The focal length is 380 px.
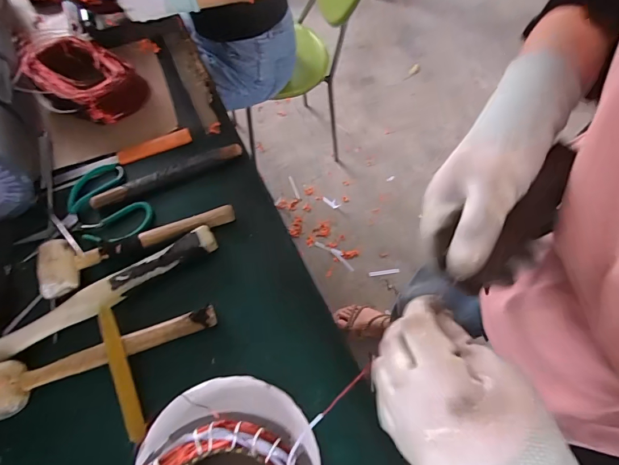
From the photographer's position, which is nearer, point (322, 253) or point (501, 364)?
point (501, 364)

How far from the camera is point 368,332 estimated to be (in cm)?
118.9

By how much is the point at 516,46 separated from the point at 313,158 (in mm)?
1228

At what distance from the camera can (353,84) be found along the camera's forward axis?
6.226 ft

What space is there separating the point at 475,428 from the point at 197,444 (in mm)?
202

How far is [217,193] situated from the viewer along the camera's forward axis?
0.576 meters

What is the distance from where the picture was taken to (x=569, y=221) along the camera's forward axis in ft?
0.846

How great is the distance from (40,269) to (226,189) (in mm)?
259

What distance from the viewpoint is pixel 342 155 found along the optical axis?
1609 mm

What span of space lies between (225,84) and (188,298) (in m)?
0.703

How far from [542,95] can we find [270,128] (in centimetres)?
152.5

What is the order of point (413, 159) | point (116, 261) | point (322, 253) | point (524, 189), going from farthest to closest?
point (413, 159), point (322, 253), point (116, 261), point (524, 189)

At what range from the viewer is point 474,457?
192mm

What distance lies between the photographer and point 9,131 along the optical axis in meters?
0.532

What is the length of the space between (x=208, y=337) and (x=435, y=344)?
0.348 metres

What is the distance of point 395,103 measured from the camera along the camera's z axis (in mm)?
1793

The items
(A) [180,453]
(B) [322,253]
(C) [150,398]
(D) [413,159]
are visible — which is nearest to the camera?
(A) [180,453]

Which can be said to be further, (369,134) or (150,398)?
(369,134)

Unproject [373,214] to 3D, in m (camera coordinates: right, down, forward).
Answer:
(0.250, -0.071, 1.465)

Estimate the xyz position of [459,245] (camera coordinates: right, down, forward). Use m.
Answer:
(0.096, 0.009, 0.241)

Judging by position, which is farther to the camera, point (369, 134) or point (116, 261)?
point (369, 134)

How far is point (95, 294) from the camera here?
0.474 meters

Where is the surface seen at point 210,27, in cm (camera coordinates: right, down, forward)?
(-24.8, -51.8, 95.4)
